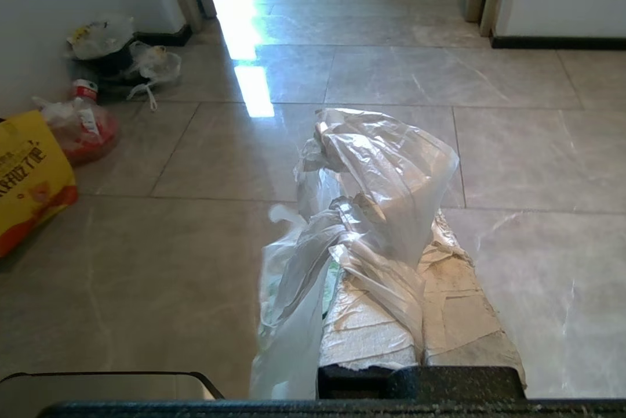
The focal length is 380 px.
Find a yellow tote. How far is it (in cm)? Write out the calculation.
Location: (24, 175)
Endpoints: (35, 110), (35, 229)
Span in the image = 229 − 110 = 119 px
True span ≈ 27.6 cm
Distance from the camera = focal length × true span ÷ span in the image = 380 × 27.6 ÷ 119 = 88.1 cm
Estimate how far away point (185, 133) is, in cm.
113.4
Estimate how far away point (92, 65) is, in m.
1.14
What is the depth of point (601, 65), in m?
1.32
